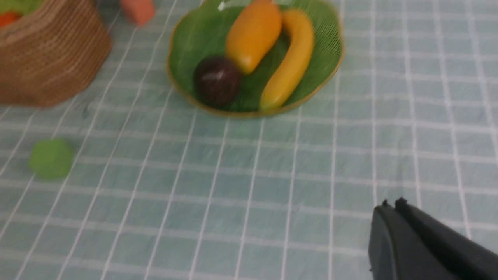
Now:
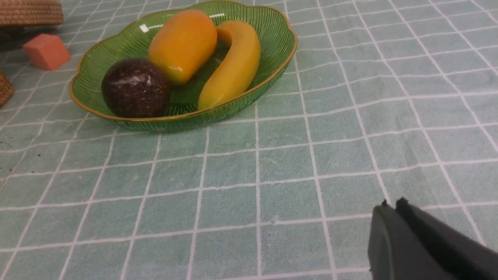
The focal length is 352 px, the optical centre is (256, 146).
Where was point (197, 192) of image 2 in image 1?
[251, 173]
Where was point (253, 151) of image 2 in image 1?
[293, 147]
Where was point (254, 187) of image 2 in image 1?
[290, 179]
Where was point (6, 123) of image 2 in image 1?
[108, 82]
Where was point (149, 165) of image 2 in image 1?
[219, 144]
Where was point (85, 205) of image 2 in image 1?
[177, 170]
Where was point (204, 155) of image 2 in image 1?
[258, 144]
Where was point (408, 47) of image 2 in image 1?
[431, 67]
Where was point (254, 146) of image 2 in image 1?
[294, 143]
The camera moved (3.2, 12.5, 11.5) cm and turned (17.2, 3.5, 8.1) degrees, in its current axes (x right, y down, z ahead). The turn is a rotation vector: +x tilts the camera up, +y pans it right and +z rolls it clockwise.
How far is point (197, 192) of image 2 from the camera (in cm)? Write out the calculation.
In image 1: (251, 173)
Lens distortion: small
Without the rotation = (251, 173) rotated by (-17.2, -3.5, -8.1) degrees = (240, 287)
Shift in y = 287 - 192 = 95 px
Pixels from centre = 287 - 146 = 141 px
Depth = (focal length × move down - pixels from centre × move ahead) / shift = (352 × 12.5 - 141 × 11.5) / 95 = (4400 - 1621.5) / 95 = 2778.5 / 95 = 29.2 cm
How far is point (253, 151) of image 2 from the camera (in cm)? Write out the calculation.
In image 1: (293, 147)
Lens distortion: small
Without the rotation = (293, 147) rotated by (-17.2, -3.5, -8.1) degrees = (280, 251)
Shift in y = 251 - 151 = 100 px
Pixels from centre = 251 - 146 = 105 px
Depth = (focal length × move down - pixels from centre × move ahead) / shift = (352 × 12.5 - 105 × 11.5) / 100 = (4400 - 1207.5) / 100 = 3192.5 / 100 = 31.9 cm
